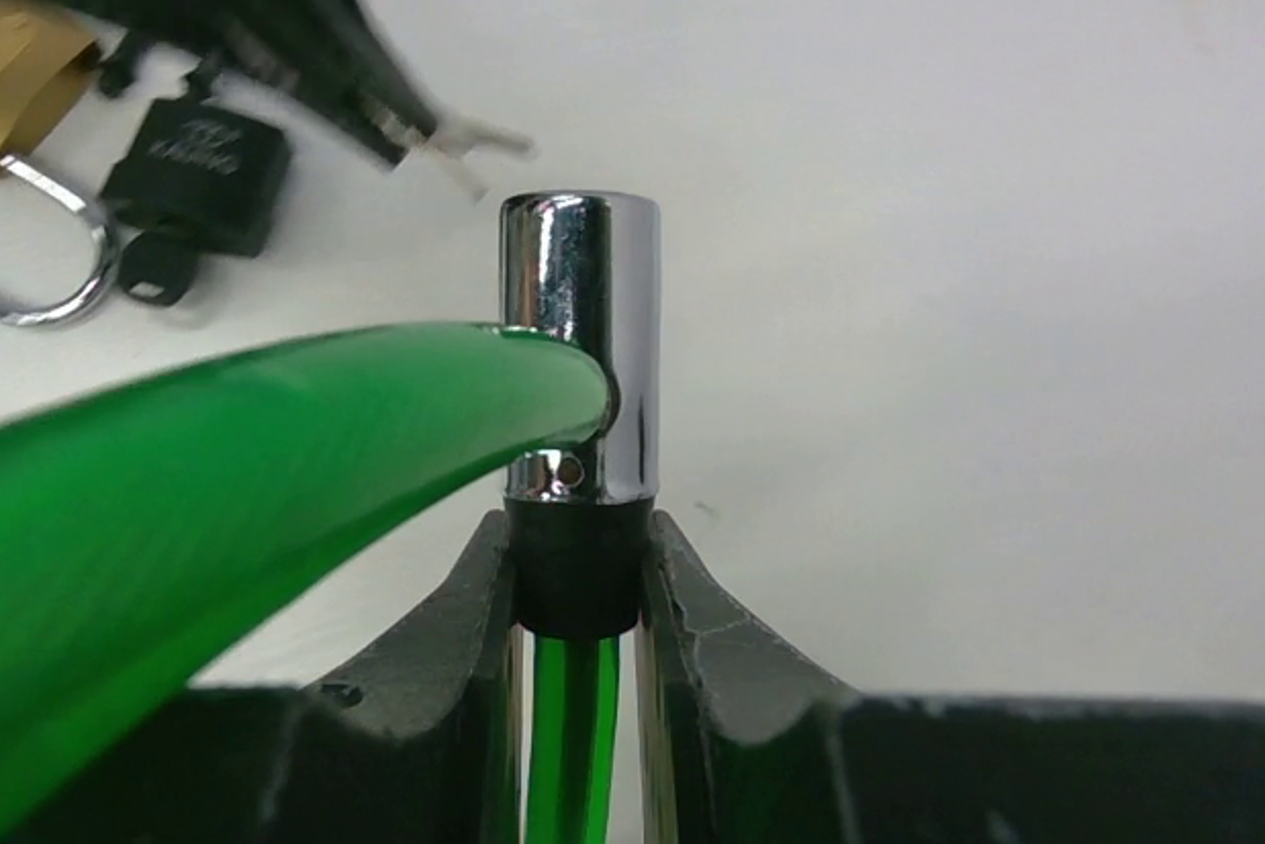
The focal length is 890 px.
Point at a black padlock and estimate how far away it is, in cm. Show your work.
Position in the image: (199, 174)
Endpoints: (132, 145), (273, 205)
Span in pixels = sqrt((273 - 132)**2 + (205 - 145)**2) = 153 px
True span ~ 5.4 cm
Distance = focal length * true span / span in pixels = 890 * 5.4 / 153 = 31.4 cm
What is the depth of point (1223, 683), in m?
0.336
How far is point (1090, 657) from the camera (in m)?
0.333
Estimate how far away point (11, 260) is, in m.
0.325
